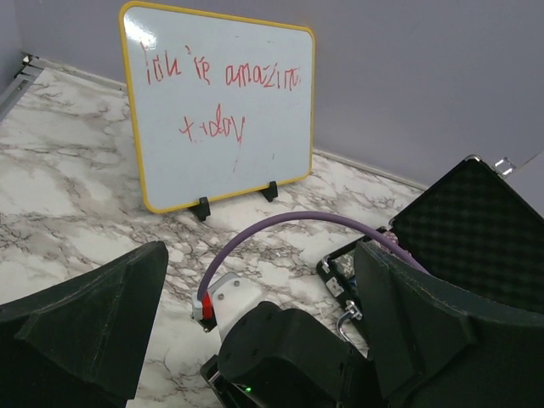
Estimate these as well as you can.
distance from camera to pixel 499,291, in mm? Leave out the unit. 585
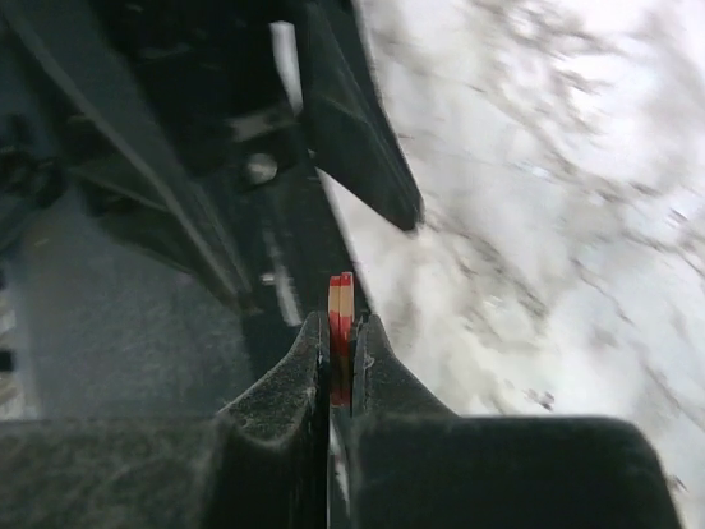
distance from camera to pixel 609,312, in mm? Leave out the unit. 301
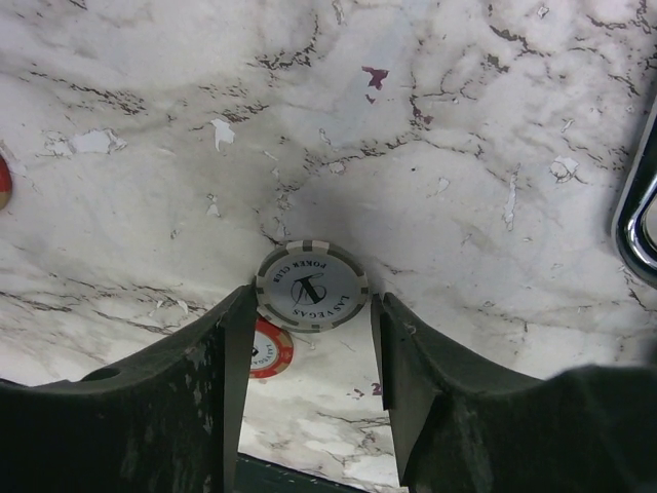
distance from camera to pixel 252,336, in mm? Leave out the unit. 142
